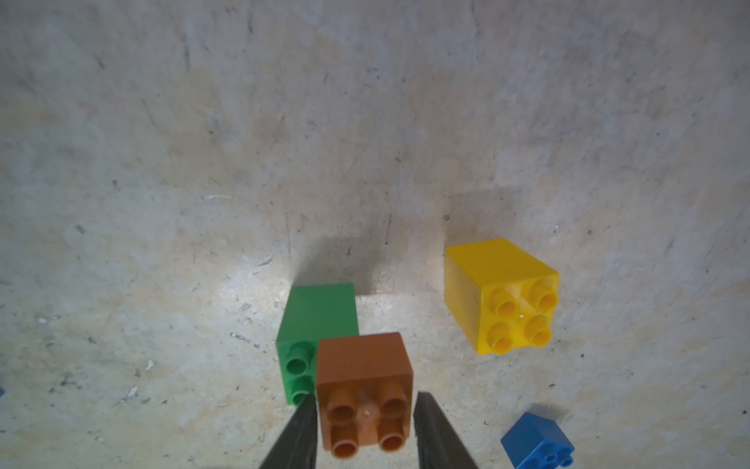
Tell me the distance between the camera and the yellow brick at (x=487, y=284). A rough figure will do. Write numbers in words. ten centimetres
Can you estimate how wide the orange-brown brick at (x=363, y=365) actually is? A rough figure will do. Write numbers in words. three centimetres
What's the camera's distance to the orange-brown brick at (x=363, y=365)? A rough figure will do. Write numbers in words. nine centimetres
